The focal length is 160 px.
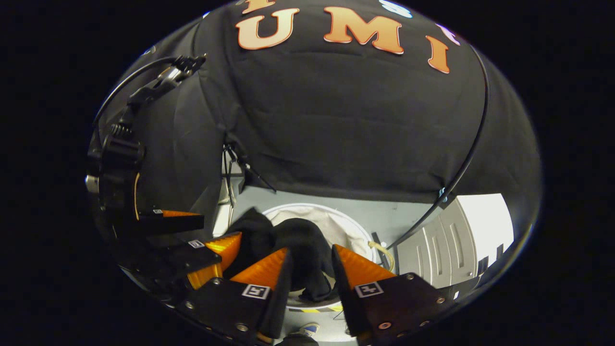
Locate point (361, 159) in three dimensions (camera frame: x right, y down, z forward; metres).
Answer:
(0.324, -0.122, 0.909)

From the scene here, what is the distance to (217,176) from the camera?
0.888m

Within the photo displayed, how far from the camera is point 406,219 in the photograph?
1025 millimetres

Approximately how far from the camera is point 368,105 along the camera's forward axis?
2.193ft

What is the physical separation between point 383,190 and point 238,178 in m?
1.138

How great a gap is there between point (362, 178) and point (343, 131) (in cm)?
40.2

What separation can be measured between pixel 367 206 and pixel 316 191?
41.9 cm

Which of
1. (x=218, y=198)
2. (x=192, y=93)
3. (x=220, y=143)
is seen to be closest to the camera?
(x=192, y=93)

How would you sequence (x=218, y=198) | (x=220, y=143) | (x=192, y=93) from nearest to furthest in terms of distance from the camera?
(x=192, y=93)
(x=220, y=143)
(x=218, y=198)

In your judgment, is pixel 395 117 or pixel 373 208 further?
pixel 373 208

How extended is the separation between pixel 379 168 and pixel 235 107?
38.36 inches

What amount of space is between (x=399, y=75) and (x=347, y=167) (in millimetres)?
716

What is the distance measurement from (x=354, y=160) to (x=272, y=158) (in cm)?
51.6

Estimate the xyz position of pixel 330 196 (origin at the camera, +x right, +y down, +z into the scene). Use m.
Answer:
(0.162, 0.171, 1.135)

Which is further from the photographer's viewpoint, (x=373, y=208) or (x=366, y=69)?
(x=373, y=208)

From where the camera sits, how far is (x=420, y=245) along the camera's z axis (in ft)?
1.915

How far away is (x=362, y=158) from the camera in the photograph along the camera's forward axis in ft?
2.960

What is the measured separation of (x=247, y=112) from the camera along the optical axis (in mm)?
741

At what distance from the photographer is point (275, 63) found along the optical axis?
53.3 centimetres

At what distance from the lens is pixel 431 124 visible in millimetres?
651

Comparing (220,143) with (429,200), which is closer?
(220,143)

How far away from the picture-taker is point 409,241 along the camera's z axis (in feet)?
2.321

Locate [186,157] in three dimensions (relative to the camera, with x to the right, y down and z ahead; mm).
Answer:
(-770, -138, 739)
